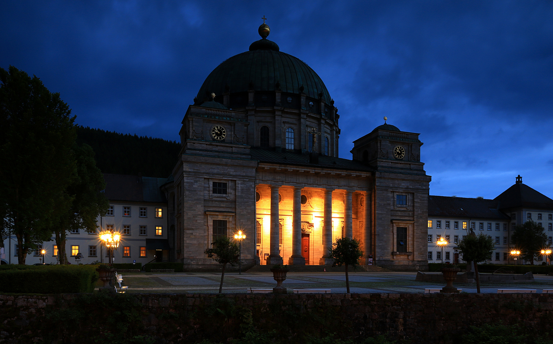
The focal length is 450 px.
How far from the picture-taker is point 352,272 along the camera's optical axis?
49281 millimetres

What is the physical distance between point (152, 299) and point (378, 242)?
44.0m

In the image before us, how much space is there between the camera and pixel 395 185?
59.4 meters

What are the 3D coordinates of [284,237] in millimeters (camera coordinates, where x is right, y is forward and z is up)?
(995, 57781, -8344)

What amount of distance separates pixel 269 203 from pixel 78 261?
24276 mm

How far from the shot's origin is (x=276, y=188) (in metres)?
54.6

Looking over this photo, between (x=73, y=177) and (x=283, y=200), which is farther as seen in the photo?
(x=283, y=200)

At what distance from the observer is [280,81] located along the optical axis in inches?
2596

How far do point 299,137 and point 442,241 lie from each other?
25594mm

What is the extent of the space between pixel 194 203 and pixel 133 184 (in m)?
19.3

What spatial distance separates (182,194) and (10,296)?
3397 cm

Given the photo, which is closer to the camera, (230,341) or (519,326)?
(230,341)

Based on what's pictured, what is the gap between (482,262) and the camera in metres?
79.4

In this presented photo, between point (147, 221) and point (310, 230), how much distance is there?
2234cm

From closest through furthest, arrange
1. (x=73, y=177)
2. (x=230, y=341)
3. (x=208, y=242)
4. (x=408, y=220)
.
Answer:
(x=230, y=341), (x=73, y=177), (x=208, y=242), (x=408, y=220)

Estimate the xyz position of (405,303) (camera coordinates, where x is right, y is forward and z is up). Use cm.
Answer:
(582, 2042, -593)

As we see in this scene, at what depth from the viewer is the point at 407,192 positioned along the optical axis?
6006 centimetres

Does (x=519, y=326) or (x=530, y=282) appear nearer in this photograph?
(x=519, y=326)

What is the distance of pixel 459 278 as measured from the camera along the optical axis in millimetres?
34031

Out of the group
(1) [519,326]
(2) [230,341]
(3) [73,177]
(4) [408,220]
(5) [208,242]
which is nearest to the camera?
(2) [230,341]

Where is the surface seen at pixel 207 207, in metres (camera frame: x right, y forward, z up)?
(-7.63, 50.38, -3.98)

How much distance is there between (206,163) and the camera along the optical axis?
50.5m

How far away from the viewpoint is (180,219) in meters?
53.1
